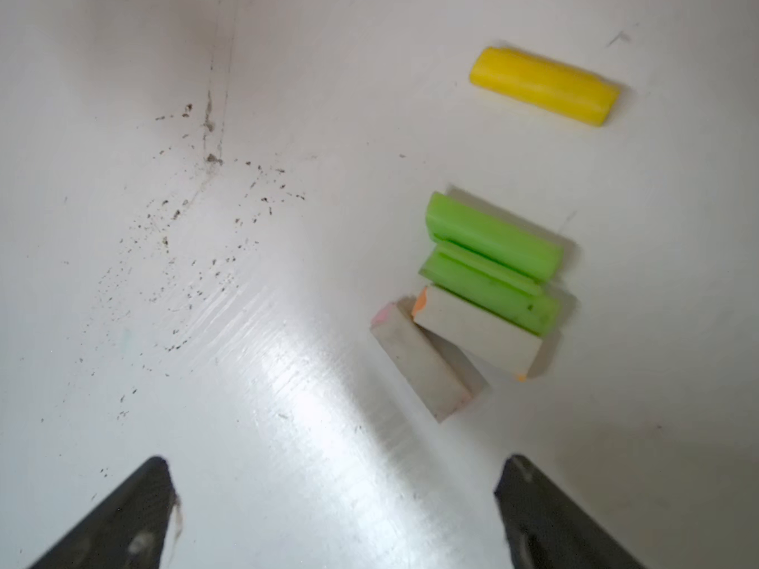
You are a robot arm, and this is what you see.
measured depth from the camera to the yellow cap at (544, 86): 5 in
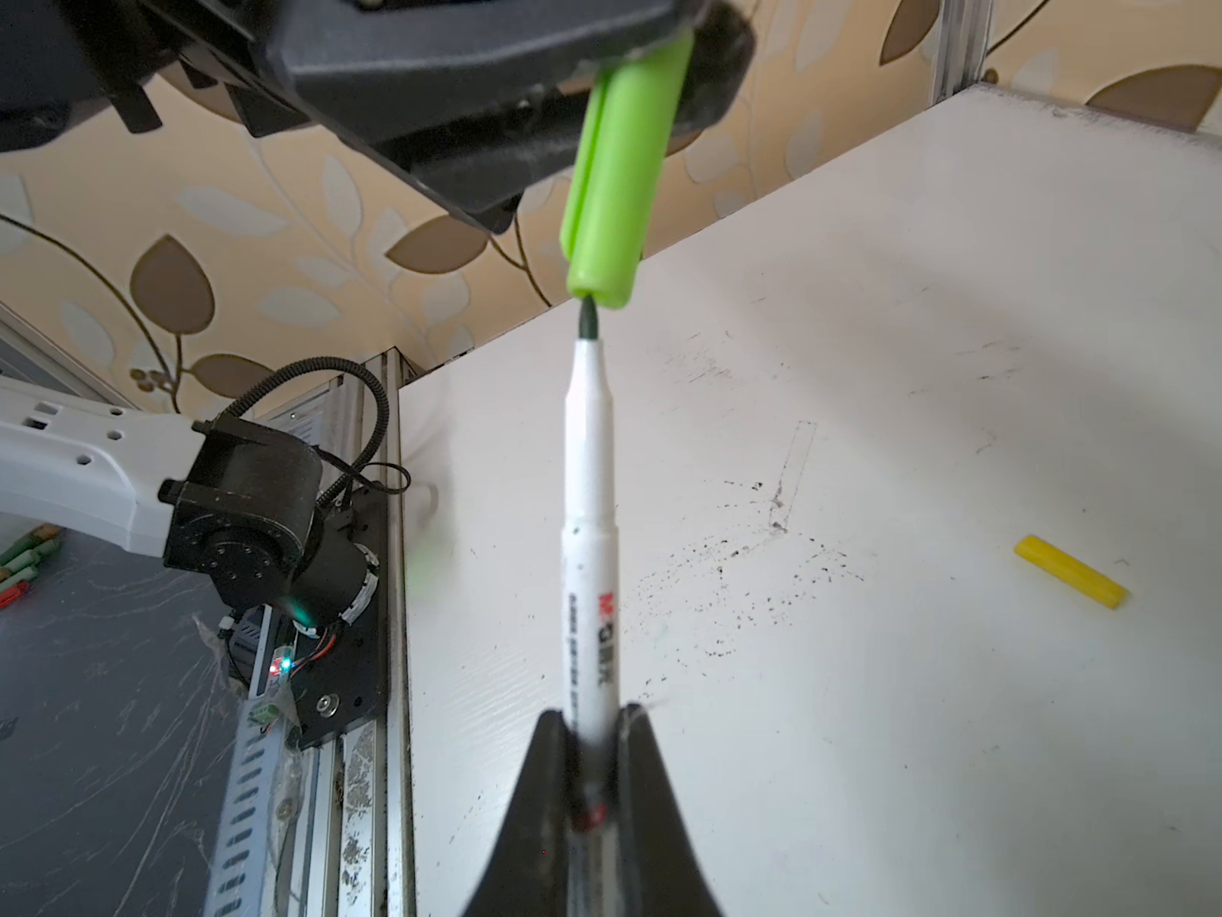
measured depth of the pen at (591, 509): 3 in
